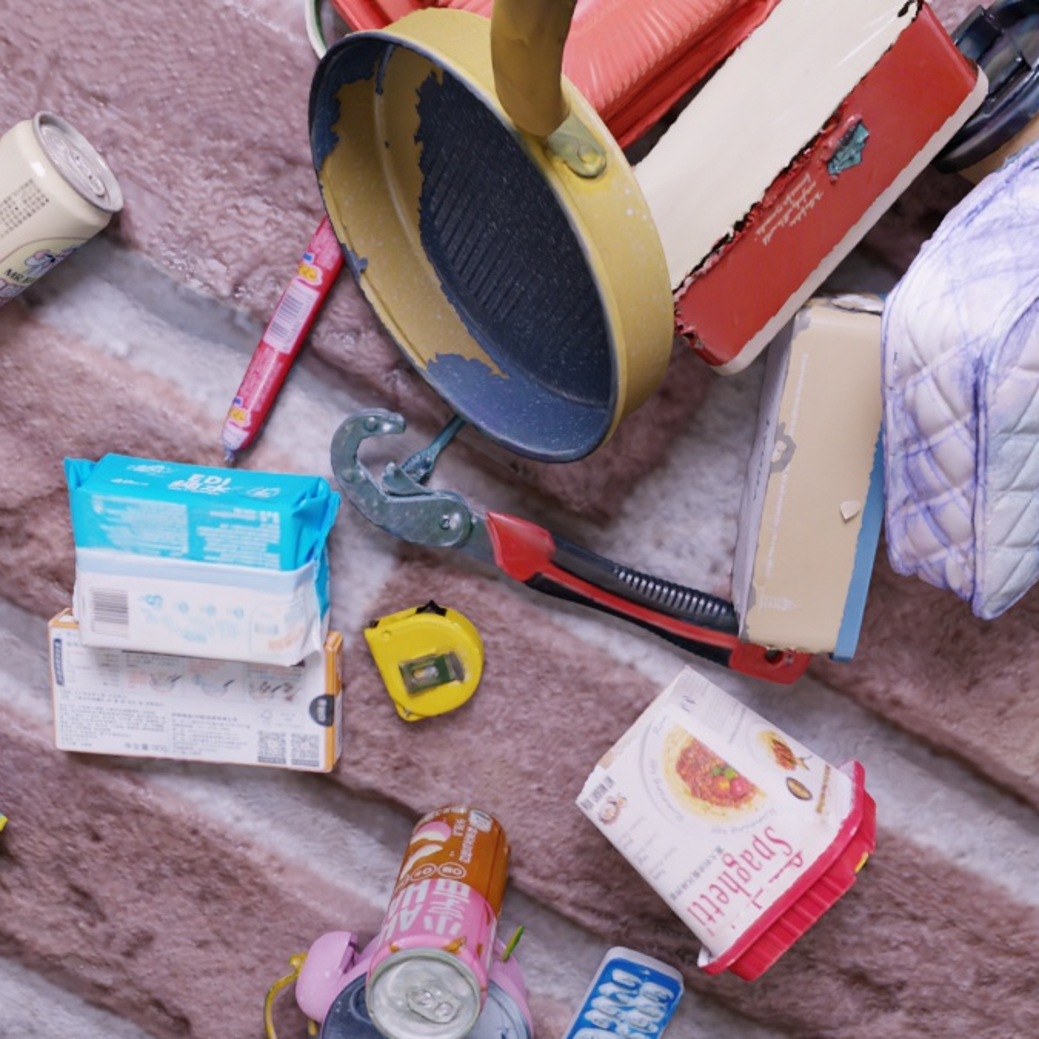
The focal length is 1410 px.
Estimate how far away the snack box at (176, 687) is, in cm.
75.7
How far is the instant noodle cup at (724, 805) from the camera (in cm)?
72.4
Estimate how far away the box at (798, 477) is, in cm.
67.4
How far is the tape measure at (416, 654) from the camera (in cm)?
74.4
